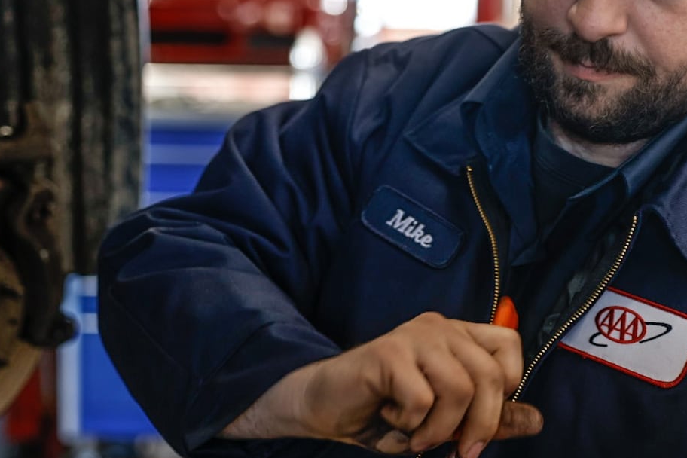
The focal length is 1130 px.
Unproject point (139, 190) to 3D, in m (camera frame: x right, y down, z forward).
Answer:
(-0.28, -0.05, 1.58)

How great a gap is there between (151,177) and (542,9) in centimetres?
257

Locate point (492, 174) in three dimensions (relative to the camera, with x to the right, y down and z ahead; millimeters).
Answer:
(132, -48, 1007)

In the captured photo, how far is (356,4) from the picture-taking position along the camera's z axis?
460 cm

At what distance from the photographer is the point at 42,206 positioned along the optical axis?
132cm

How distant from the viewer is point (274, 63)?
3.84m

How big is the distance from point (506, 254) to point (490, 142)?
0.35ft

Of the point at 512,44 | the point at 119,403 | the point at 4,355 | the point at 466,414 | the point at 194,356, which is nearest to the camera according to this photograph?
the point at 466,414

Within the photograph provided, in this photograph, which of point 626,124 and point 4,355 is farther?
point 4,355

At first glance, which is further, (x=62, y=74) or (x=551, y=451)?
(x=62, y=74)

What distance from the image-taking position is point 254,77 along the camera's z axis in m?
3.72

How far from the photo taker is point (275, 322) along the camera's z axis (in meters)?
0.89

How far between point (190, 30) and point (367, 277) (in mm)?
2958

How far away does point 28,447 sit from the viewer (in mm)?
3566

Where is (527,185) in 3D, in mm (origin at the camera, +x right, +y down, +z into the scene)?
(164, -38, 1009)

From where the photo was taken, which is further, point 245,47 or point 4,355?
point 245,47

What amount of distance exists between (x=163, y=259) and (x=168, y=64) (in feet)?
9.85

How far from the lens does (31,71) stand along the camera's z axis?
145 centimetres

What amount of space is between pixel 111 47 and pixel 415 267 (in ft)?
2.17

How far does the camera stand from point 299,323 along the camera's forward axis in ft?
2.96

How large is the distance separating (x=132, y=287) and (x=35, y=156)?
0.38m

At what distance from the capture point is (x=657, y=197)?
925mm

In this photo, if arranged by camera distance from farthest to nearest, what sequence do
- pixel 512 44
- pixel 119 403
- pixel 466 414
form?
1. pixel 119 403
2. pixel 512 44
3. pixel 466 414
